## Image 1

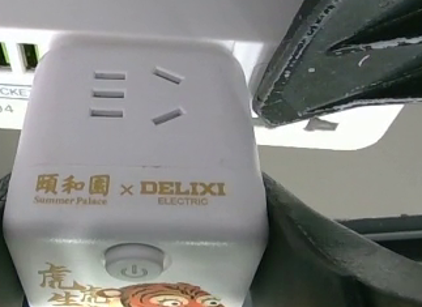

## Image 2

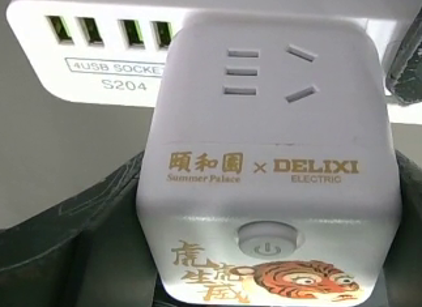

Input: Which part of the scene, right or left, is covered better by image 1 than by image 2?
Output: right
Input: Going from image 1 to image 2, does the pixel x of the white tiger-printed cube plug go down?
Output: no
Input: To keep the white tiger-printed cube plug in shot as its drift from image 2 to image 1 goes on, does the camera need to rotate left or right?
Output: left
